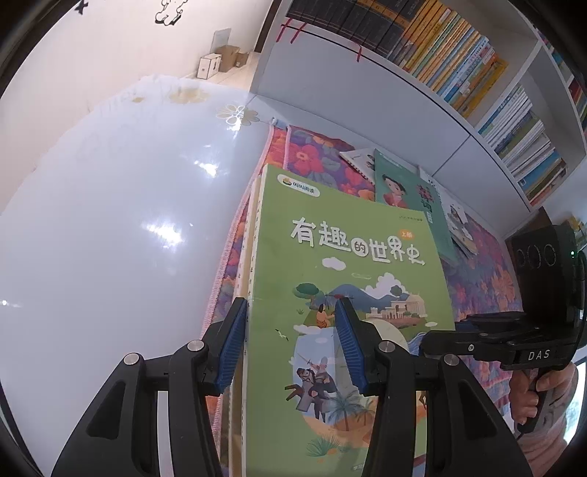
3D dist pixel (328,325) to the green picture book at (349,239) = 0.069 m.
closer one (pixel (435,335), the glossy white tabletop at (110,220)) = Pixel (435,335).
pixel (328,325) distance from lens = 0.129 m.
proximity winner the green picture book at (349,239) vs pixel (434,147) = The green picture book at (349,239).
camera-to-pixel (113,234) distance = 0.166 m.
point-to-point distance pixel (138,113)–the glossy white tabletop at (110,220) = 0.227 m.
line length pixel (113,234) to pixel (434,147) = 0.626 m.
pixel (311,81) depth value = 0.365 m.
